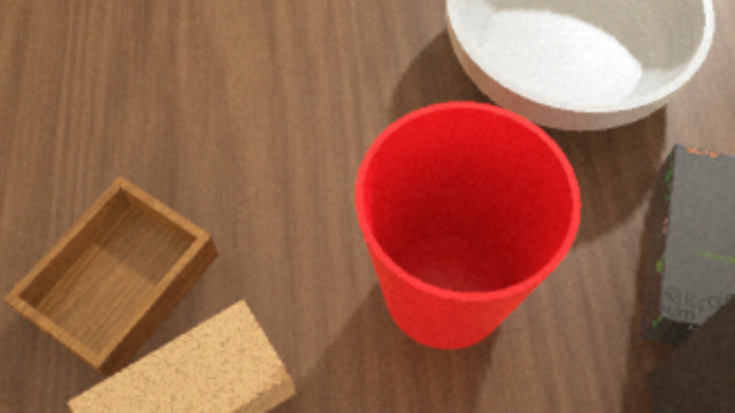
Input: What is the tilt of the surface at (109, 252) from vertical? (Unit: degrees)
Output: 90
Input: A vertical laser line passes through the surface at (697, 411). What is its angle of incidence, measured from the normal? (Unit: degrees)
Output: 90
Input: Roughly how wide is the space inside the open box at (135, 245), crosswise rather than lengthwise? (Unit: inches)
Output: 2.0
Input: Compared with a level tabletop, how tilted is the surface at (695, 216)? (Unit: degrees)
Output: 0
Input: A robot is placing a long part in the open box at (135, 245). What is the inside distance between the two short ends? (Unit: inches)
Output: 2.9
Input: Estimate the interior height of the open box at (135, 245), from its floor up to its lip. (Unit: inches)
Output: 0.8
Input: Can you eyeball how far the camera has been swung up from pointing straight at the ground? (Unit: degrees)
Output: 27
